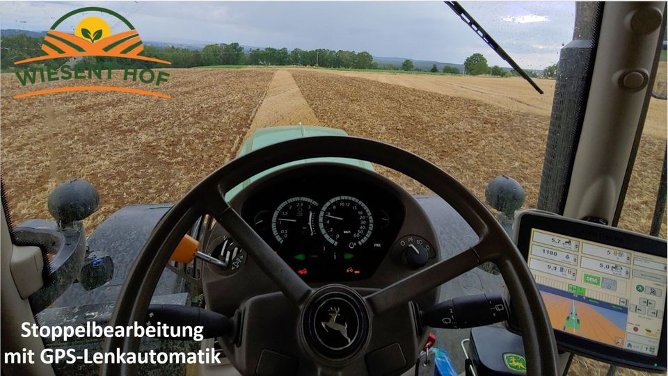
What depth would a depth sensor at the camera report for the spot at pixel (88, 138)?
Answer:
Roughly 70.6 centimeters from the viewpoint.
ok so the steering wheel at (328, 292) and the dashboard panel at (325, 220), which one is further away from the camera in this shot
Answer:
The more distant is the dashboard panel.
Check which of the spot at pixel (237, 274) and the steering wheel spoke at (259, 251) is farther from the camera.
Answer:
I think the spot at pixel (237, 274).
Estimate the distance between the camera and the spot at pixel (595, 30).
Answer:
About 76.8 centimeters from the camera.
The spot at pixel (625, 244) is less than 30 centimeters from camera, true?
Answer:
no
